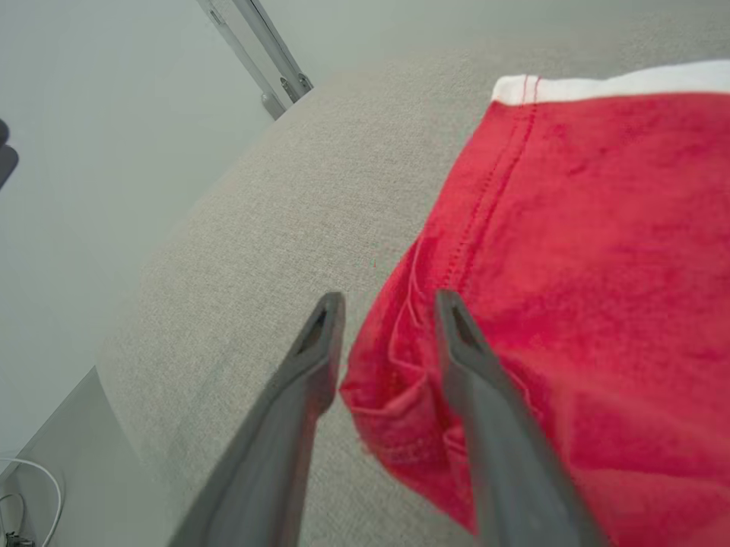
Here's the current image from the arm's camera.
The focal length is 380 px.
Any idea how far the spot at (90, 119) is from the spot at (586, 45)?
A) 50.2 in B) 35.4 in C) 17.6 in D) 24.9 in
B)
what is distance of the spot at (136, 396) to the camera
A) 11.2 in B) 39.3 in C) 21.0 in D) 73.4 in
A)
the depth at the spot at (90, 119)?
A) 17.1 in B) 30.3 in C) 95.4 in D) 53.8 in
B)
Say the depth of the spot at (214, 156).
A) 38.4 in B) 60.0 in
A)
